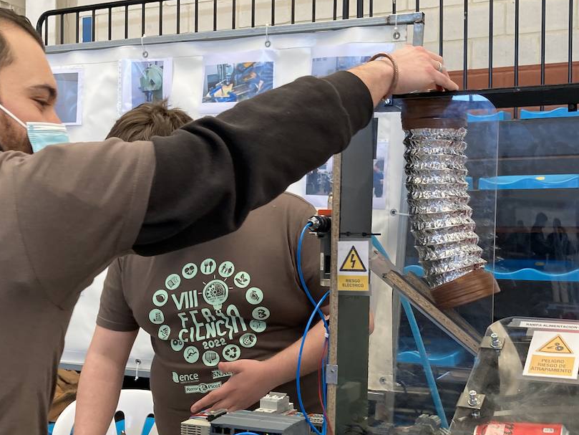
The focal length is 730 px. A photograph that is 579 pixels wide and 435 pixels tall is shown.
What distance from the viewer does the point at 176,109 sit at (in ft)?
5.88

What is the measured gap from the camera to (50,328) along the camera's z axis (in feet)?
2.65

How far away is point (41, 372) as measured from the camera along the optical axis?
2.65 feet

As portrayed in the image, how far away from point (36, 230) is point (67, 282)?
0.07 meters

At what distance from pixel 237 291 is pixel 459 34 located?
216 cm

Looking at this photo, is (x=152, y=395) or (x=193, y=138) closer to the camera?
(x=193, y=138)

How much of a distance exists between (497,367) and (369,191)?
0.40 metres

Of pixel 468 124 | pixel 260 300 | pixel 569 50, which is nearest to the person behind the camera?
pixel 468 124

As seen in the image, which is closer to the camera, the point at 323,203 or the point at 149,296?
the point at 149,296

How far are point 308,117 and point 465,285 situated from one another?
46 centimetres

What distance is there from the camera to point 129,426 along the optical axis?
2.07 m

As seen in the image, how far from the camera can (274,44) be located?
8.91 ft

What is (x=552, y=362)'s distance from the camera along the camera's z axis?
3.10ft

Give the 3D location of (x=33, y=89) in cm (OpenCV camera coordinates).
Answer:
(-31, -16, 94)

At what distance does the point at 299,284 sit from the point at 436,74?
60 centimetres

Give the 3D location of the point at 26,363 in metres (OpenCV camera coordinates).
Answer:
(-0.28, 0.15, 0.78)

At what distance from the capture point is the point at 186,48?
9.38ft

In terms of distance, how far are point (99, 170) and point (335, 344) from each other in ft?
1.84

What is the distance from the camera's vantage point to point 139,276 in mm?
1651

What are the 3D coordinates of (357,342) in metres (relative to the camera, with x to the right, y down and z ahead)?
(0.11, 0.21, 1.21)

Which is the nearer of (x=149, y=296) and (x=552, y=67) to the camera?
(x=149, y=296)

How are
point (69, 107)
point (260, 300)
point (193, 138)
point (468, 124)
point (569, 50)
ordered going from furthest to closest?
point (69, 107), point (569, 50), point (260, 300), point (468, 124), point (193, 138)

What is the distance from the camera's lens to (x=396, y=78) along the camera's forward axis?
3.49ft
